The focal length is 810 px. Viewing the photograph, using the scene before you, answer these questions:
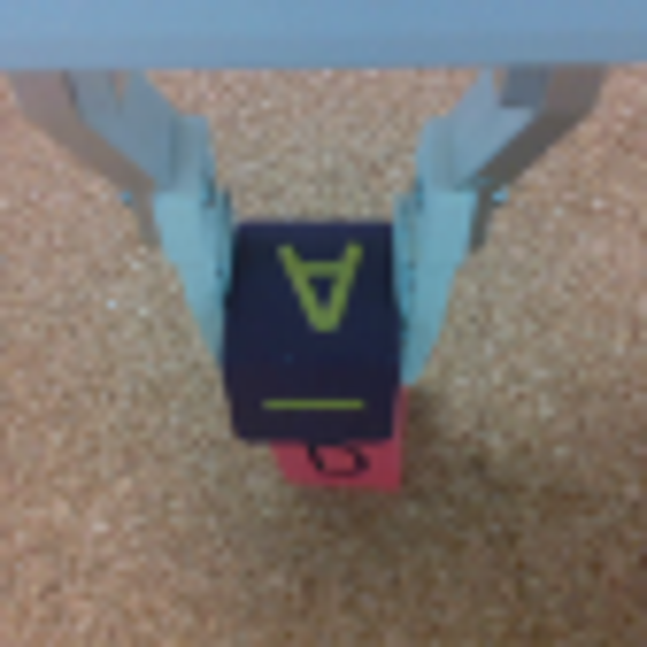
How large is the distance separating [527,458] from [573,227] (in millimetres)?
90

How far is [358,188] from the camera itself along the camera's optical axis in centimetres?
30.3

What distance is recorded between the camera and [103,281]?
0.956ft

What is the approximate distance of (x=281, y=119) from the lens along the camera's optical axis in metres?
0.329

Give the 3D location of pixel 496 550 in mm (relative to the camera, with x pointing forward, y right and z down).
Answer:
(222, 45, 62)

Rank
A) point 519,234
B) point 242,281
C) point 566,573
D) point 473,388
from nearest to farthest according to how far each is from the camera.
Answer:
point 242,281 → point 566,573 → point 473,388 → point 519,234

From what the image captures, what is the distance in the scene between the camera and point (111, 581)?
0.229 meters

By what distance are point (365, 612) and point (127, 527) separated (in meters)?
0.074

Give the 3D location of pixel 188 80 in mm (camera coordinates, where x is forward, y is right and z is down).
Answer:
(348, -61, -105)

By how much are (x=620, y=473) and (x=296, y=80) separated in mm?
205

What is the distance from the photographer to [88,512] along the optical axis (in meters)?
0.242

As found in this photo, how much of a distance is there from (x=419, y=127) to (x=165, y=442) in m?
0.157

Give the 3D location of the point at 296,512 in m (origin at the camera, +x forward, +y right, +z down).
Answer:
(0.235, -0.010, 0.054)

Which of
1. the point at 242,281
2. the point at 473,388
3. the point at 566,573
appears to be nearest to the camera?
the point at 242,281

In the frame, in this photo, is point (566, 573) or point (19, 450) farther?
point (19, 450)

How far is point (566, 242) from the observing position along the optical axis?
278mm

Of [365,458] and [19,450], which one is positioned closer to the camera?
[365,458]

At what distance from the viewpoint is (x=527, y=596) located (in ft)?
0.704

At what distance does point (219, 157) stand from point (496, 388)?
5.76 inches

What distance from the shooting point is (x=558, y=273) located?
271mm

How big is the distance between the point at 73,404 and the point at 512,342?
0.143 m

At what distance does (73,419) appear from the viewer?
0.854ft

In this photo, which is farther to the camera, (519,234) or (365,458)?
(519,234)
